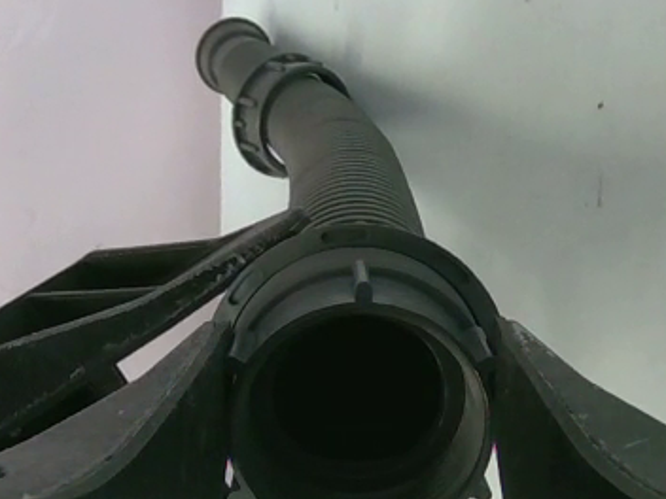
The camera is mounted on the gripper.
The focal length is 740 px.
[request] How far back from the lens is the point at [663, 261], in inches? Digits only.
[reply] 8.6
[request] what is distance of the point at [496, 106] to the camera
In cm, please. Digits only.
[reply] 29.1
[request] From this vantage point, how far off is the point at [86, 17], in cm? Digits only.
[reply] 64.1
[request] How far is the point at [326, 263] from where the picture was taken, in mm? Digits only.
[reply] 153
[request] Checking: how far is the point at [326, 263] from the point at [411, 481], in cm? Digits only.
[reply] 5.1
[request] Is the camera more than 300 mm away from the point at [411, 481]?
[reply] No.
